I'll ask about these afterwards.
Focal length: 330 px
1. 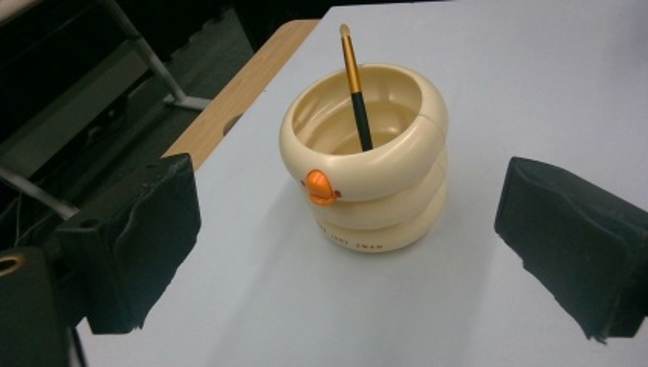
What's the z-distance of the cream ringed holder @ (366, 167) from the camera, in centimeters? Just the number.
17
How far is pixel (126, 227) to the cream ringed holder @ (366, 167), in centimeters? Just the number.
12
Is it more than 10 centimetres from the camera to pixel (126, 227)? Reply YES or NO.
NO
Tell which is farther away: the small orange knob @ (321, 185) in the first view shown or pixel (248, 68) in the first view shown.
pixel (248, 68) in the first view shown
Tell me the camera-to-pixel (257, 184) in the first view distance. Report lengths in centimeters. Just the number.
32
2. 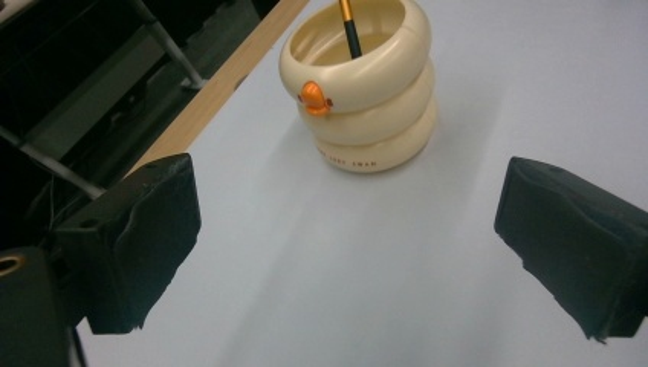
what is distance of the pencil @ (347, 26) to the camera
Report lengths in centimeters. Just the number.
24
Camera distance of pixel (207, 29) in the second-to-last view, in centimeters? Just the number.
227
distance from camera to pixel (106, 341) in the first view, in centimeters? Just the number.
26
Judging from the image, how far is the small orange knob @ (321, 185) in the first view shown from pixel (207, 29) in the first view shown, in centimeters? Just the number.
248
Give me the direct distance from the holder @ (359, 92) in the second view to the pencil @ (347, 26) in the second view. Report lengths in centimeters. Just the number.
7
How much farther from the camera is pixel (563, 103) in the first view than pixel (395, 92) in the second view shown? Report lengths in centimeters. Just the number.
8
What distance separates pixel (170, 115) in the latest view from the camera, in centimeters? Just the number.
167
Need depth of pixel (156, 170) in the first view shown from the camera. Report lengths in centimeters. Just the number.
8
